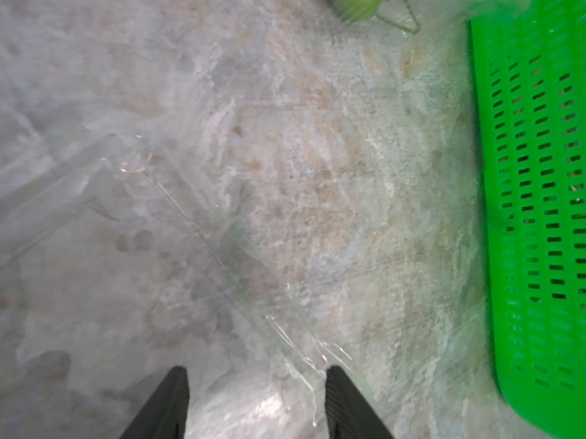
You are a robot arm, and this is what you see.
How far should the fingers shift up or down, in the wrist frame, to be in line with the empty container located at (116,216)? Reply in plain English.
0.035 meters up in the tool frame.
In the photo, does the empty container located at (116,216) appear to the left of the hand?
Yes
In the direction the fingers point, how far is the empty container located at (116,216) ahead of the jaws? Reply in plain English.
0.038 meters along the approach axis.
